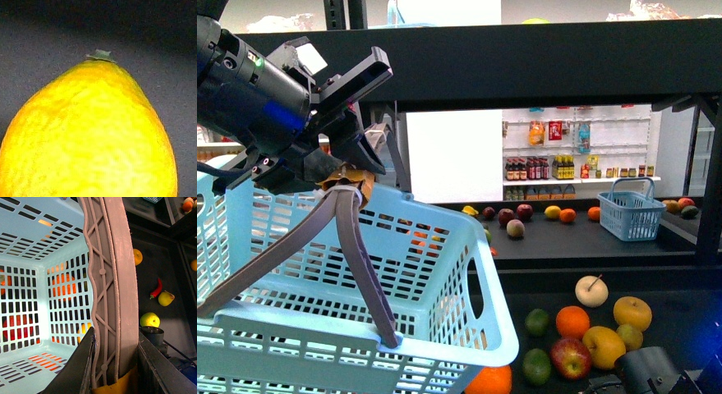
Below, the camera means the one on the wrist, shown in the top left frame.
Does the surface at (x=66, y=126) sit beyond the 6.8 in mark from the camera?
nope

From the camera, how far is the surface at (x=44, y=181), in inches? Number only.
3.6

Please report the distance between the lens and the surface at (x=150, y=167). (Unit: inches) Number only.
3.9

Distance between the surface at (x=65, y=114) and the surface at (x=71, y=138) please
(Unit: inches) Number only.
0.3

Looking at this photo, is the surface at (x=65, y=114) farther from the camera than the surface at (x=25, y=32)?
nope

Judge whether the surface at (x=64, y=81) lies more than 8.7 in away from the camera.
nope

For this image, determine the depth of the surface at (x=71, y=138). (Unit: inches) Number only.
3.7

